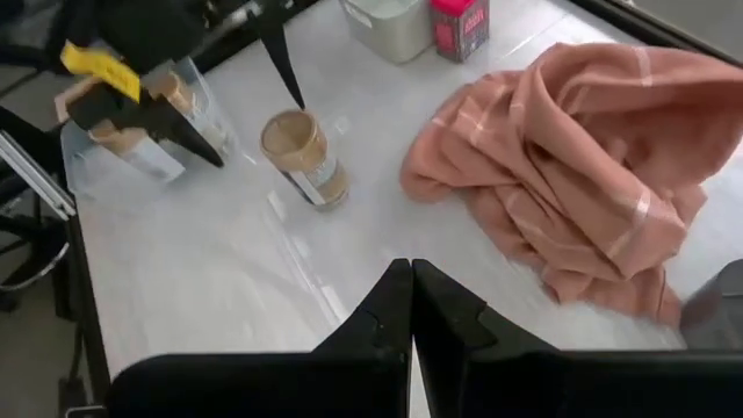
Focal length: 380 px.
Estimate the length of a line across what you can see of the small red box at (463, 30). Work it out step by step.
Physical size: about 7.2 cm
Opposite edges: (433, 30), (488, 30)
Size in the image = 488 - 433 = 55 px
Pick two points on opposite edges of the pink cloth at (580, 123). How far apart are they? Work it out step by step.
Physical size: about 19.0 cm
Opposite edges: (533, 266), (607, 44)
Size in the image = sqrt((607 - 533)^2 + (266 - 44)^2) = 234 px
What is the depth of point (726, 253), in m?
0.328
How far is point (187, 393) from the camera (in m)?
0.036
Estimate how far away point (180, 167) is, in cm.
48.5
